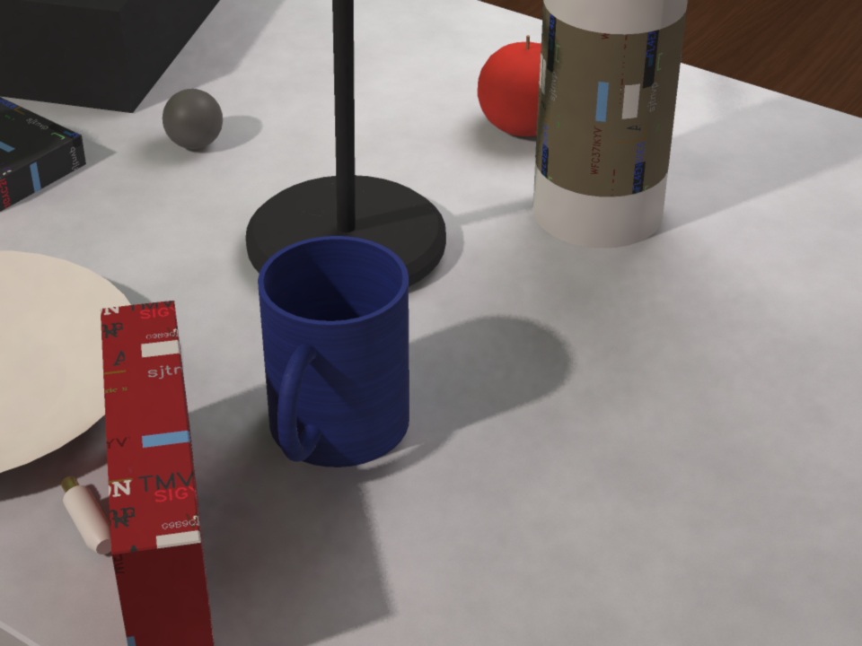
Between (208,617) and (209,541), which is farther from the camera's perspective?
(209,541)

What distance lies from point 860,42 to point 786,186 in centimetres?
212.7

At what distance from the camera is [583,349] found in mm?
930

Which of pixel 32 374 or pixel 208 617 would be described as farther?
pixel 32 374

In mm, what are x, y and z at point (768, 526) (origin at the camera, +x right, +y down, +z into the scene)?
(177, 107, 813)

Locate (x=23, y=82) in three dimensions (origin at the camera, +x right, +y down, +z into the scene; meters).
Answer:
(-0.304, -0.179, 1.156)

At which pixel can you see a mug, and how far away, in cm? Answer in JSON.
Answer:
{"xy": [336, 357], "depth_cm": 80.0}

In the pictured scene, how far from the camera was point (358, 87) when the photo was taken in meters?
1.18

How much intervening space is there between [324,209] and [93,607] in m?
0.34

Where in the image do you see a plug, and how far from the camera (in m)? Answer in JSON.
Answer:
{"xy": [87, 515], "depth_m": 0.797}

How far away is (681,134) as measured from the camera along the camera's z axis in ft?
3.71

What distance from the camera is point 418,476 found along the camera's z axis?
2.763 ft

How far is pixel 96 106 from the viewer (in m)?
1.15

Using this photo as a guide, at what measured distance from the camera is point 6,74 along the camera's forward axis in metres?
1.16

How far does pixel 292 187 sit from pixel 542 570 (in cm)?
36.4

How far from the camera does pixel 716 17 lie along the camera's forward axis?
10.320ft

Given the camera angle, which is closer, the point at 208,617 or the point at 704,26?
the point at 208,617

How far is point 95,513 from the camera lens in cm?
79.8

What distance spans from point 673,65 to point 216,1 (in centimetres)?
48.3
